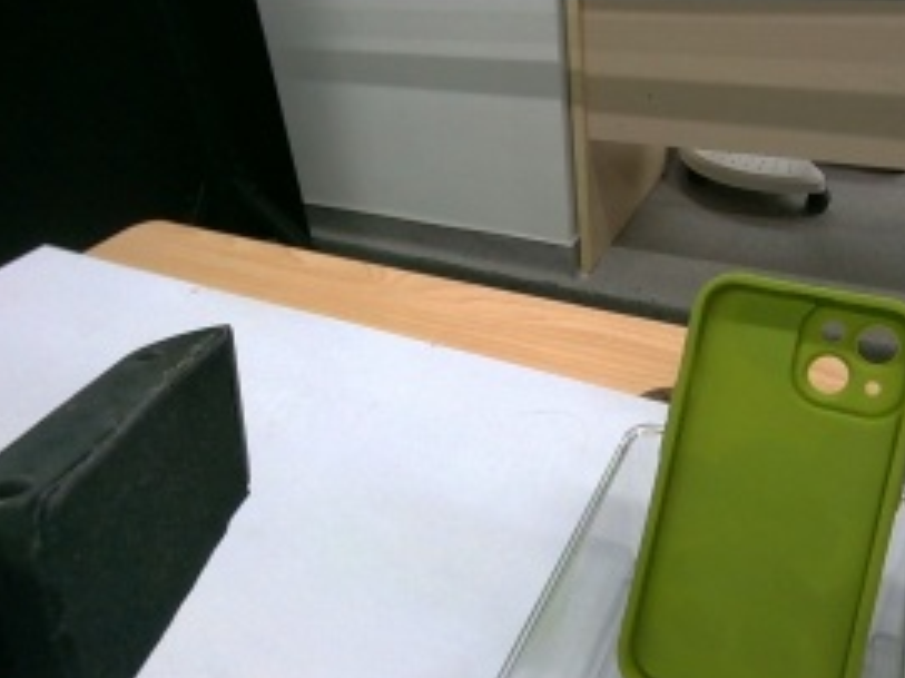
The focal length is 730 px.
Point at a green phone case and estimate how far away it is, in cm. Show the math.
Location: (796, 399)
Edge pixels: (659, 476), (890, 528)
Span in pixels = √((890 - 659)² + (528 - 476)²) = 237 px
Real span ≈ 7.5 cm
Distance from the camera = focal length · real span / span in pixels = 730 · 7.5 / 237 = 23.1 cm
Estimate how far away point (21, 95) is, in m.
1.28
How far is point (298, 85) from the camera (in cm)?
174.0
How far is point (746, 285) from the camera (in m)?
0.25
